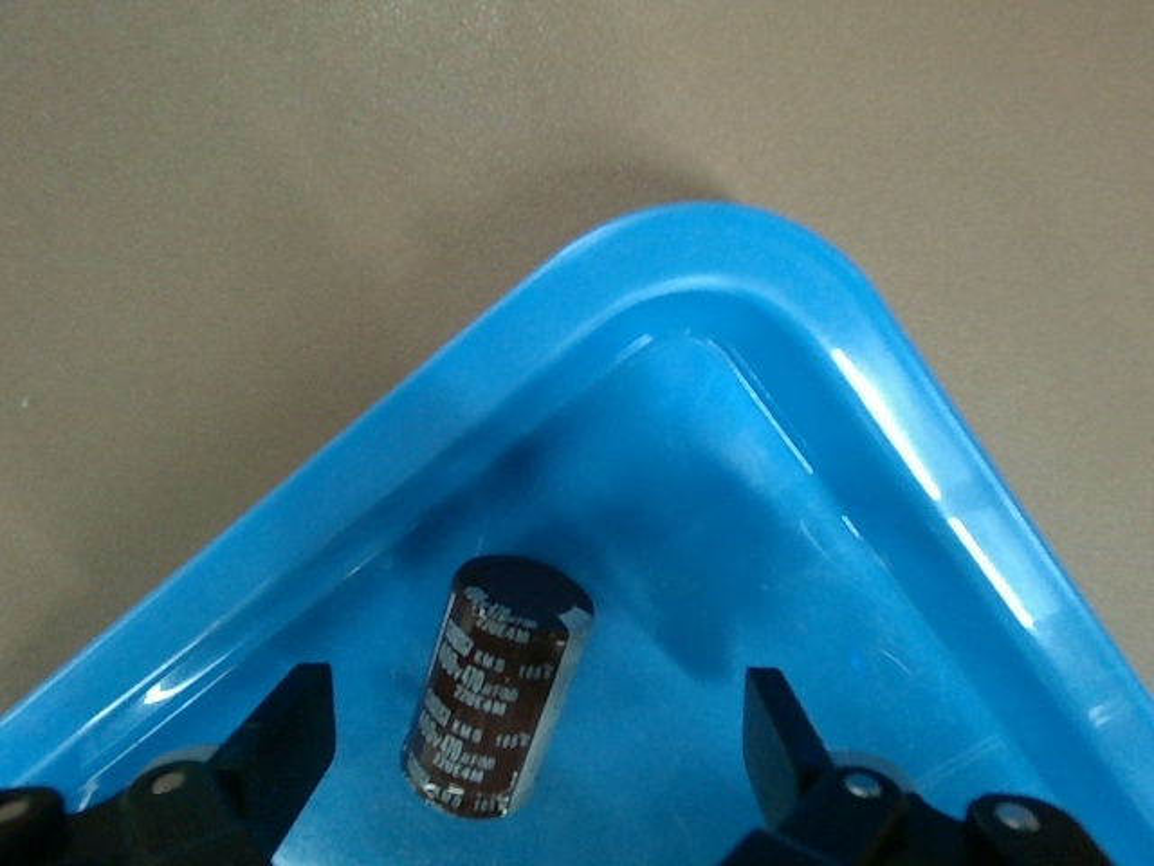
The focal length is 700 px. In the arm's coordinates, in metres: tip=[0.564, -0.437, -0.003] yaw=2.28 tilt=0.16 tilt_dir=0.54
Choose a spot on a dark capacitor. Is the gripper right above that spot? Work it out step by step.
Dark capacitor: pixel (493, 688)
Where the gripper would land: (538, 705)
Gap right in the picture ≈ -0.005 m
Gap up in the picture ≈ 0.023 m
Picture right, in the arm's axes = (cos(yaw), sin(yaw)) = (cos(2.28), sin(2.28)) = (-0.651, 0.759)
Picture up, in the arm's axes = (-sin(yaw), cos(yaw)) = (-0.759, -0.651)
Move = gap right × picture right + gap up × picture up = -0.005 × (-0.651, 0.759) + 0.023 × (-0.759, -0.651) = (-0.014, -0.019) m
New position = tip + move = (0.564, -0.437) + (-0.014, -0.019) = (0.550, -0.456) m
Distance to move = √((-0.014)² + (-0.019)²) = 0.024 m
Lined up (within 0.02 m)? 0.024 ≥ 0.02, so no
